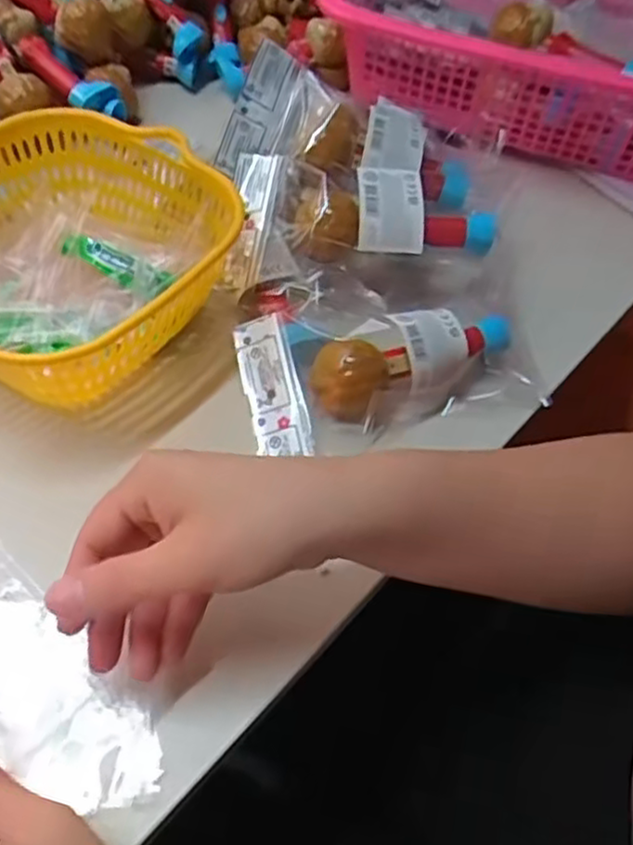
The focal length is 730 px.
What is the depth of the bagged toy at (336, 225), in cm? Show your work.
Opposite edges: (244, 223), (492, 248)
Real size ≈ 16.1 cm
Size in pixels = sqrt((492 - 244)^2 + (248 - 223)^2) = 249 px
Distance = focal length * real size / size in pixels = 730 * 16.1 / 249 = 47.2 cm
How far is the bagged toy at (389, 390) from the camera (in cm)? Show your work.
Opposite edges: (236, 355), (513, 345)
Real size ≈ 16.6 cm
Size in pixels = sqrt((513 - 236)^2 + (355 - 345)^2) = 277 px
Distance = focal length * real size / size in pixels = 730 * 16.6 / 277 = 43.7 cm
